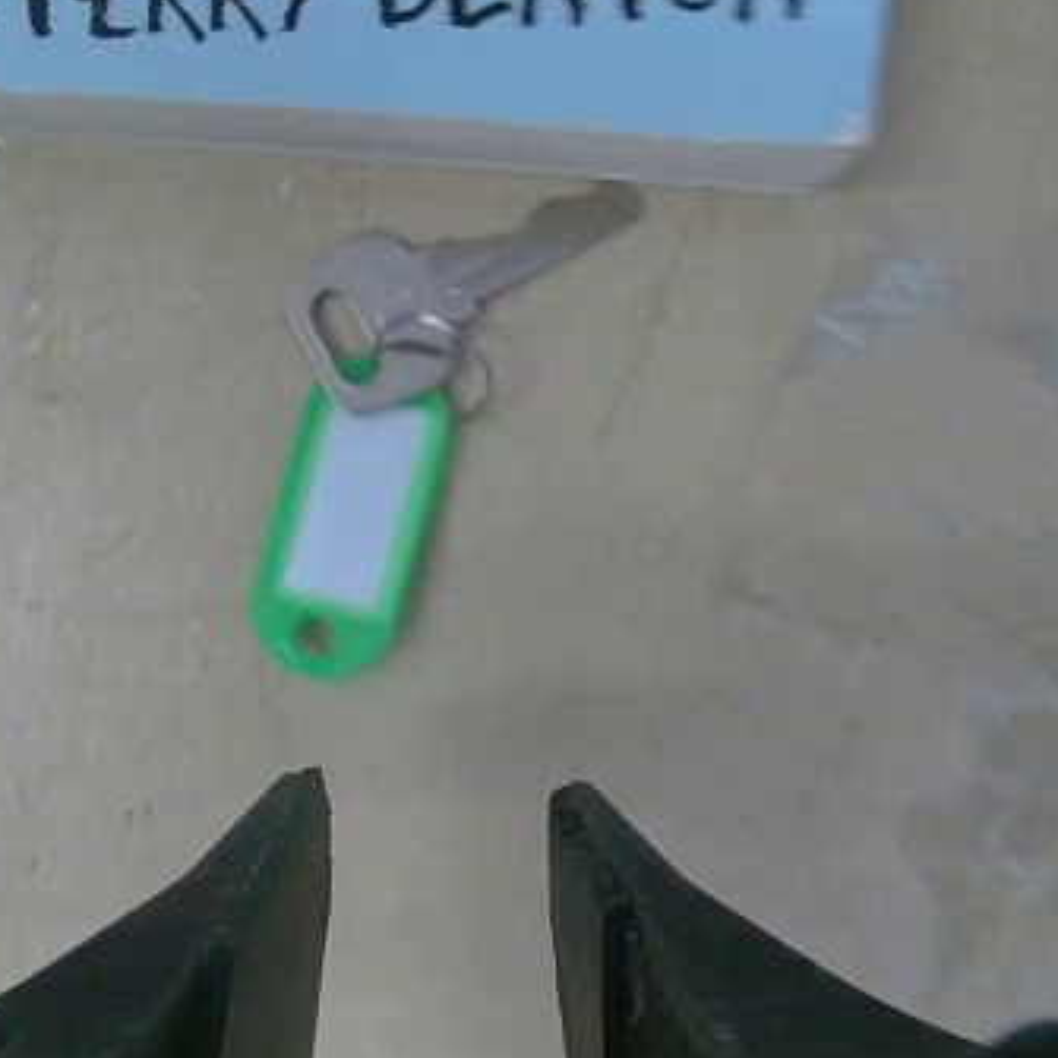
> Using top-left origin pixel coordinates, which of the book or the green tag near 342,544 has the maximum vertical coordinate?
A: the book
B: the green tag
B: the green tag
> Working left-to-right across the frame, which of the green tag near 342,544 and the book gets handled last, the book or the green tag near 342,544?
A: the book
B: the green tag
A: the book
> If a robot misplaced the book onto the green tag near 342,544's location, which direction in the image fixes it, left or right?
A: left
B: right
B: right
